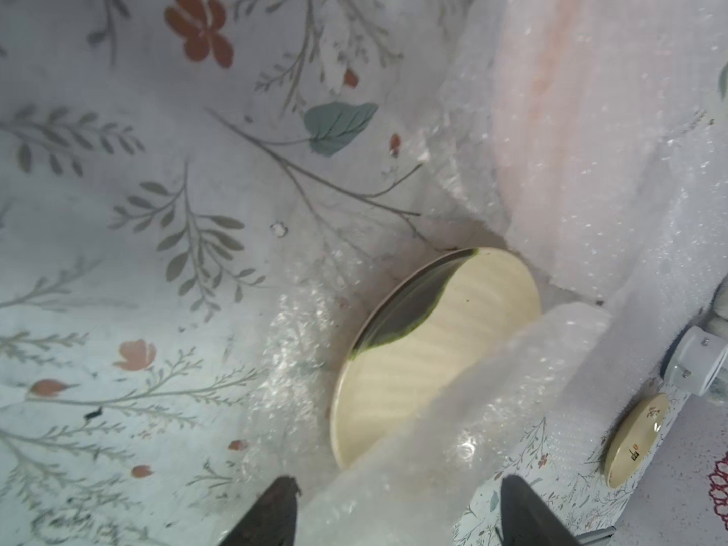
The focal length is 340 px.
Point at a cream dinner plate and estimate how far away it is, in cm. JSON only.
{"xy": [465, 302], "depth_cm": 19.3}
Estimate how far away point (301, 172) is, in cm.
13.1
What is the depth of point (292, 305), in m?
0.146
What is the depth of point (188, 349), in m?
0.131
